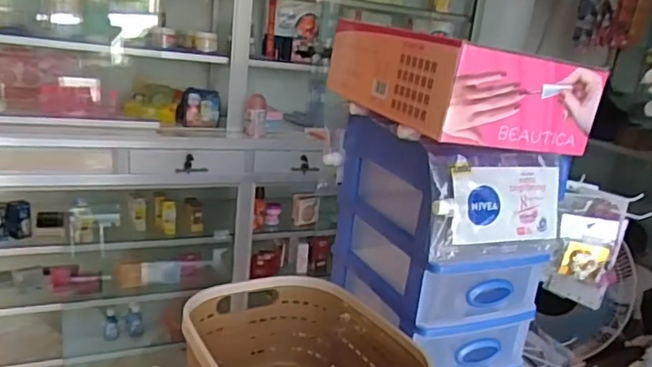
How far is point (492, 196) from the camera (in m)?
0.44
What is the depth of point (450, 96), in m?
0.46
